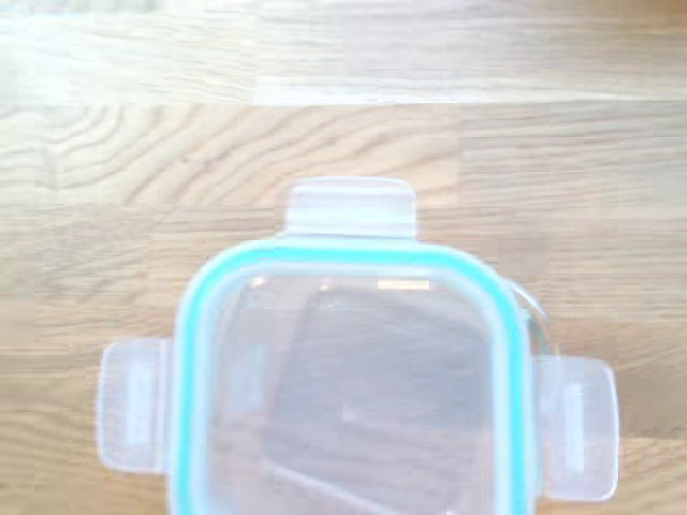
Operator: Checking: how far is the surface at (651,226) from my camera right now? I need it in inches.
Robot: Depth: 11 in.
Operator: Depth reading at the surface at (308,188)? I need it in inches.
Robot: Depth: 12 in.
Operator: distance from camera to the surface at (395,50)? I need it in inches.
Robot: 12 in from the camera.
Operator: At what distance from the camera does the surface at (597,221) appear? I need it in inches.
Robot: 11 in, roughly.
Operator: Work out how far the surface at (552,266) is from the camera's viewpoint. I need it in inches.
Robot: 11 in from the camera.
